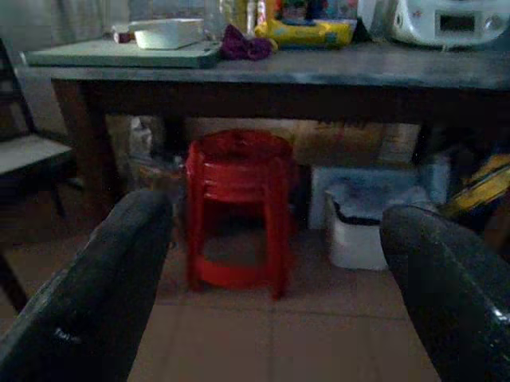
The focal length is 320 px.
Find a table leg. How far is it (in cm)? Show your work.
Position in the image: (85, 122)
Endpoints: (75, 151), (109, 141)
Size in pixels = sqrt((109 - 75)^2 + (151 - 141)^2) = 35 px
Physical size: about 7.7 cm
Distance from the camera = focal length * physical size / size in pixels = 320 * 7.7 / 35 = 70.4 cm
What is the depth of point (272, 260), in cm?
94.7
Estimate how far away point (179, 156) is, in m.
1.15
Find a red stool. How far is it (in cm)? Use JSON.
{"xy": [241, 167], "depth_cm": 83.8}
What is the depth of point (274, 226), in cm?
90.3
